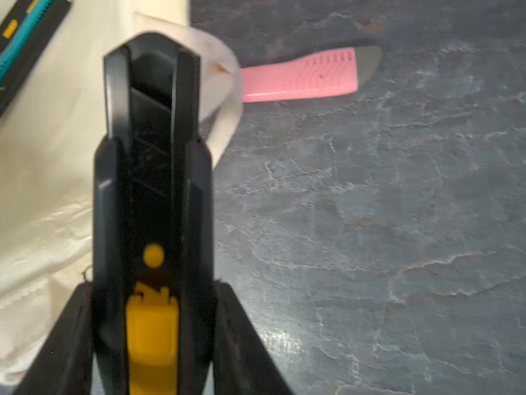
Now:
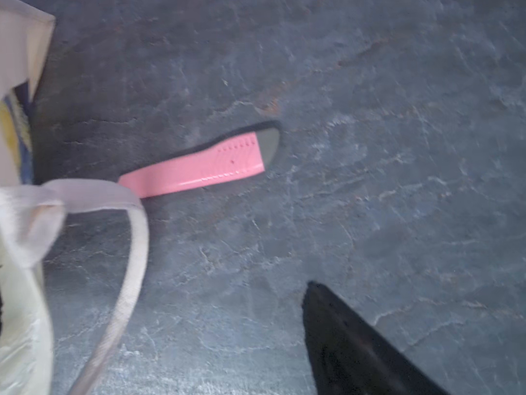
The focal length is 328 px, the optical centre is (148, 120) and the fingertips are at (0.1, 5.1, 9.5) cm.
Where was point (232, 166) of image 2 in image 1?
[320, 82]
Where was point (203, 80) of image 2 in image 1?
out of view
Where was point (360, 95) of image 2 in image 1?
[489, 20]
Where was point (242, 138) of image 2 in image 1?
[337, 52]
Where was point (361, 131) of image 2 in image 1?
[480, 62]
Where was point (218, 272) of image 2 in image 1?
[281, 190]
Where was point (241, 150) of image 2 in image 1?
[333, 65]
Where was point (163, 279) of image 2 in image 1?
[221, 189]
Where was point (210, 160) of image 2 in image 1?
[295, 73]
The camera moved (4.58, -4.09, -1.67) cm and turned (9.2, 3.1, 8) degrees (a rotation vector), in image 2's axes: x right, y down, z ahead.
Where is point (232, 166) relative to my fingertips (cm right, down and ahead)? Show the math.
Same point in image 1: (320, 82)
Lens distortion: small
With the camera's turn undone = (320, 82) rotated by (-9.2, -3.1, -8) degrees = (293, 114)
Disparity in x = 293 - 232 = 61 px
Pixels from centre = 293 - 148 = 145 px
Depth = (focal length * move right - pixels from centre * move ahead) / disparity = (328 * 4.58 - 145 * (-1.67)) / 61 = (1502.24 - (-242.15)) / 61 = 1744.39 / 61 = 28.6 cm
Right of the camera ~ 7.3 cm
Down from the camera ~ 3.8 cm
From the fingertips = (right, down, depth) - fingertips = (7.3, 3.8, 28.6) - (0.1, 5.1, 9.5) = (7.2, -1.3, 19.1) cm
Is that point where the fingertips would close? no
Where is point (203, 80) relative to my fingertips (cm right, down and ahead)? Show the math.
Same point in image 1: out of view, so can't triangulate
Depth by eye ~ 31.8 cm
Right of the camera ~ 5.3 cm
Down from the camera ~ -3.6 cm
From the fingertips = (right, down, depth) - fingertips = (5.3, -3.6, 31.8) - (0.1, 5.1, 9.5) = (5.2, -8.7, 22.3) cm
Is that point where the fingertips would close? no
